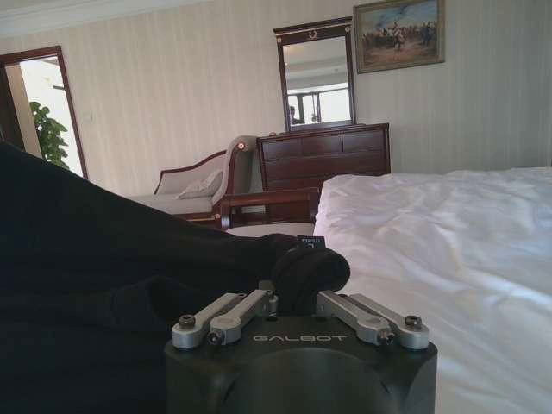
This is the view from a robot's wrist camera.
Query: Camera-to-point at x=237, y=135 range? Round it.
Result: 12 ft
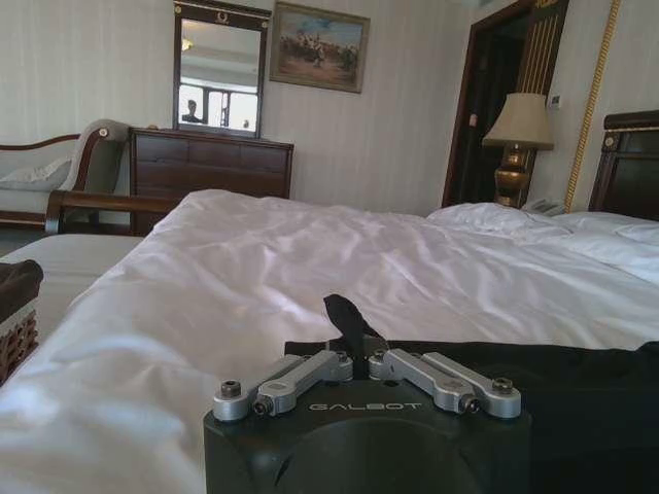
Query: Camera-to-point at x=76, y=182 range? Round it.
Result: 8 ft
